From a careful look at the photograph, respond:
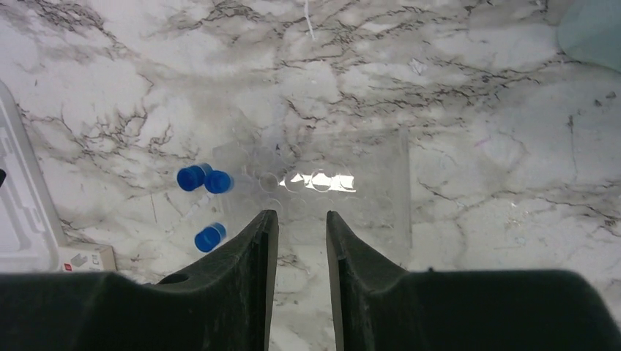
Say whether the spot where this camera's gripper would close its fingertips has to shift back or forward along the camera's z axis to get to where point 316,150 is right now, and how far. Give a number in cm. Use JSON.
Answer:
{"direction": "forward", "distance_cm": 9.1}

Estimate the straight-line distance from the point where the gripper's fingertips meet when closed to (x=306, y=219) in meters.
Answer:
0.11

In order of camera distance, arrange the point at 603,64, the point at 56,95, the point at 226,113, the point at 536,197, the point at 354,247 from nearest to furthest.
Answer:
the point at 354,247
the point at 603,64
the point at 536,197
the point at 226,113
the point at 56,95

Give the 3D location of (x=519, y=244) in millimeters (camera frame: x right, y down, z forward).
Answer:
(146, 47, 221)

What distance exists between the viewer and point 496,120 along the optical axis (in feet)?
0.67

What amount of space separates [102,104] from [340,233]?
0.27 metres

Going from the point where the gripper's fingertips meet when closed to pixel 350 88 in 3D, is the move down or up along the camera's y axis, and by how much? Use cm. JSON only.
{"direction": "up", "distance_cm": 8.1}

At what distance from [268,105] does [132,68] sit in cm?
12.3

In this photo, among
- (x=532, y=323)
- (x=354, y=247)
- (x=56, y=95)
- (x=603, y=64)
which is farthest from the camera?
(x=56, y=95)

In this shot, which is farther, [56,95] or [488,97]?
[56,95]

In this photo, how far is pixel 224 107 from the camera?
24.9 centimetres

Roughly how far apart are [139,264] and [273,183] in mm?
178

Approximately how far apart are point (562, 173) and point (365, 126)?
0.13m

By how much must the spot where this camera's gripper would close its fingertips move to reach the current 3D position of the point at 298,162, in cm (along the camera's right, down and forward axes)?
(-0.6, -3.0, 9.7)

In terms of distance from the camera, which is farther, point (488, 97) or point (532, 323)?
point (488, 97)

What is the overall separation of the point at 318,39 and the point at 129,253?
0.28 meters

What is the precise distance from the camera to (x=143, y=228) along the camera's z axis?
0.31 m

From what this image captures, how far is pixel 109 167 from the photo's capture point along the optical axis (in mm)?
296

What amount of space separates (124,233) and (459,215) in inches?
12.06

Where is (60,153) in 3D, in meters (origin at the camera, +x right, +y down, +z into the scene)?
(-0.246, -0.023, 0.307)

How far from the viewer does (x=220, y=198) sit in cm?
27.4

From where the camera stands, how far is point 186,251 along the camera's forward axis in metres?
0.30

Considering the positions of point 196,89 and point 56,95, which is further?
point 56,95

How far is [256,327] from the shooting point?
9.3 cm

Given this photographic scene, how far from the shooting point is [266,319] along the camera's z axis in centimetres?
11.4

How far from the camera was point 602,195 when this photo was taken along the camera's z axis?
0.657ft

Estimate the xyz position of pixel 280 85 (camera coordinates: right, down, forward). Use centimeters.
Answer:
(-2.4, -6.8, 23.3)
